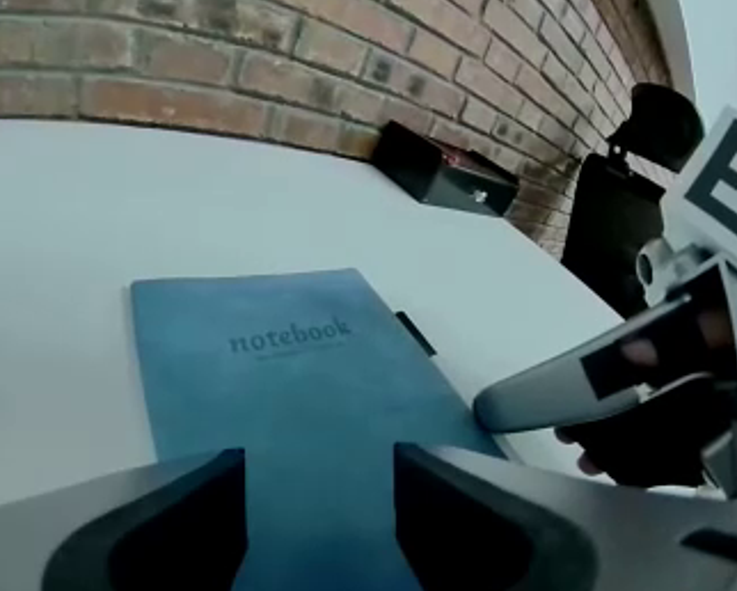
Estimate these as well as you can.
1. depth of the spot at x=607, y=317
Its depth is about 0.48 metres.
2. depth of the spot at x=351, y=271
Its depth is about 0.25 metres.
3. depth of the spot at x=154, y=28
Its depth is about 0.27 metres.
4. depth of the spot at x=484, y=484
Its depth is about 0.08 metres.
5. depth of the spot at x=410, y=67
Its depth is about 0.49 metres.
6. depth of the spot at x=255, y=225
Its depth is about 0.27 metres.
